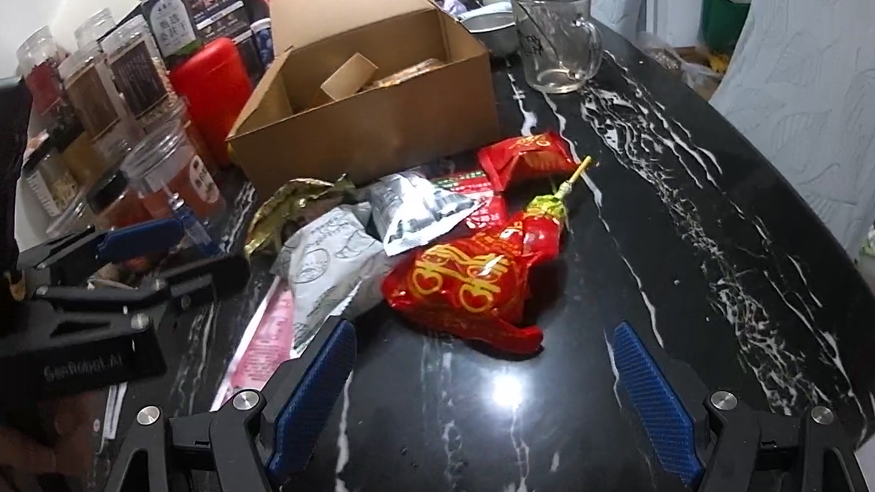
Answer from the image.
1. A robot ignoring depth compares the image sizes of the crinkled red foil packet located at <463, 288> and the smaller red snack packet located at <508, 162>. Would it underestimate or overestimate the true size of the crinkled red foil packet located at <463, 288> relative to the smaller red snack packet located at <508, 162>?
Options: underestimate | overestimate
overestimate
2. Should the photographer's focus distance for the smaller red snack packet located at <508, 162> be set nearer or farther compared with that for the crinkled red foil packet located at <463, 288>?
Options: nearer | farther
farther
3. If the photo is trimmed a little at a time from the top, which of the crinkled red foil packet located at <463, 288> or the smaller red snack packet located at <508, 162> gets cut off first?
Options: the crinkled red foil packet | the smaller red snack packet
the smaller red snack packet
